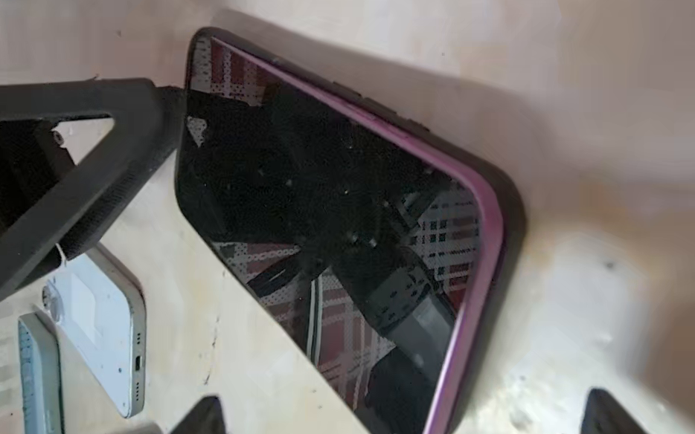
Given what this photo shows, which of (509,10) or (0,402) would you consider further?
(0,402)

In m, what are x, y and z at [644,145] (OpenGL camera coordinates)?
(0.059, 0.013, -0.092)

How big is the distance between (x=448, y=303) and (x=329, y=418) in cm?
8.2

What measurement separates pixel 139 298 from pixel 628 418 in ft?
0.831

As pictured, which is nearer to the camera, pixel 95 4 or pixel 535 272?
pixel 535 272

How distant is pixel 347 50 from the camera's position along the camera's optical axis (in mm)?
145

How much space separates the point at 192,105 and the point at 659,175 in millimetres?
164

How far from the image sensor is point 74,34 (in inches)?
12.32

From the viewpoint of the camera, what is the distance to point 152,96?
0.167 m

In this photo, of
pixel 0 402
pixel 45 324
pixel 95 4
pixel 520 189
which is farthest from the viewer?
pixel 0 402

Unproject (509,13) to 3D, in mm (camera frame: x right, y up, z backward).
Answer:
(37, 44, -106)

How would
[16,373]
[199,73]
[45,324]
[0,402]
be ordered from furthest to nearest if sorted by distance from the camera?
1. [0,402]
2. [16,373]
3. [45,324]
4. [199,73]

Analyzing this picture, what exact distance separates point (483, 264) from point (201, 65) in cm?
13.2

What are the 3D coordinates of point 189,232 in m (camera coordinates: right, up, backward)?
(-0.069, -0.004, -0.236)

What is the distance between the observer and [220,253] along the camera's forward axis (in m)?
0.197

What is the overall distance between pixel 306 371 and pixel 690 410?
0.122m

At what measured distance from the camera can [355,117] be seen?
0.130 meters

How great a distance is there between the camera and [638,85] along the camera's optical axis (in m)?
0.090

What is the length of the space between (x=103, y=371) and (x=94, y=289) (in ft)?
0.148

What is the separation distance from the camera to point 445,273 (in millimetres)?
118

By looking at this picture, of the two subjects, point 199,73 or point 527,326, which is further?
point 199,73

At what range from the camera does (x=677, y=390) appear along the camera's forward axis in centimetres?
9.7

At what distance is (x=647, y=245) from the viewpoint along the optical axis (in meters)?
0.095
